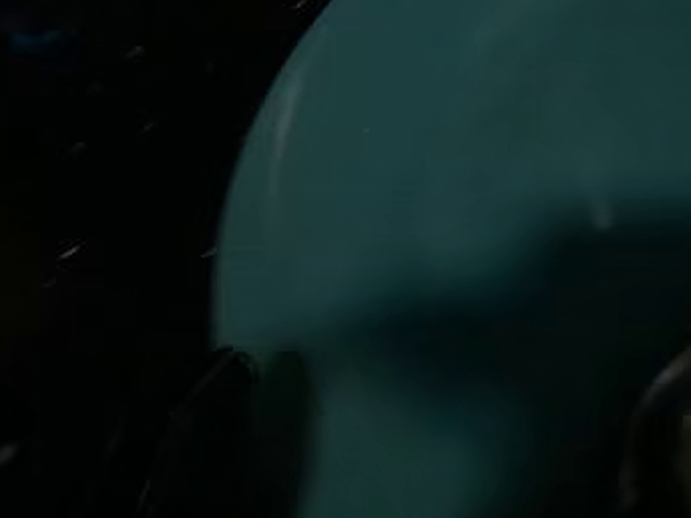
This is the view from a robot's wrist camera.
Prompt: How far away from the viewer does pixel (360, 91) sit? Use inches. A rough figure will do. Number only.
Response: 7

Prompt: Along the viewing direction, how far away is pixel (611, 458)? Use inches. A rough figure will do. Number only.
Response: 5

Prompt: What's the camera's distance to pixel (491, 278)? Use inches. A rough figure will do. Number only.
Response: 6

Prompt: Which one's nearer, pixel (264, 141) or pixel (541, 207)?
Response: pixel (541, 207)

Prompt: Give an estimate of the distance between pixel (264, 141) and pixel (458, 39). Use inches. A rough figure will do. Number only.
Response: 2

